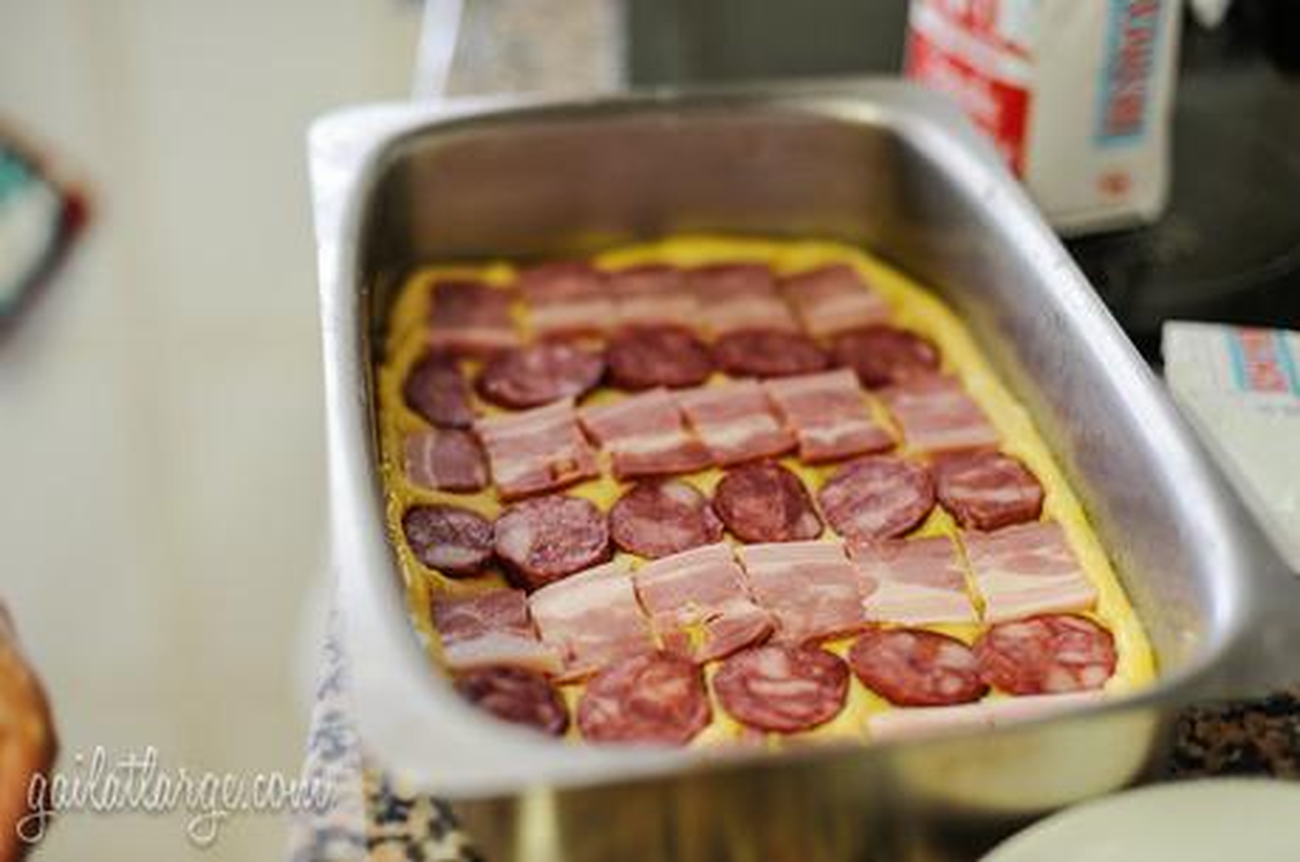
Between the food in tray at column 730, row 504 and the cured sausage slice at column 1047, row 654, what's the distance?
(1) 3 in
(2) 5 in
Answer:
(2)
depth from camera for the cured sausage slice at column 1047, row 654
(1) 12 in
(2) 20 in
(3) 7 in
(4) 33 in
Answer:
(4)
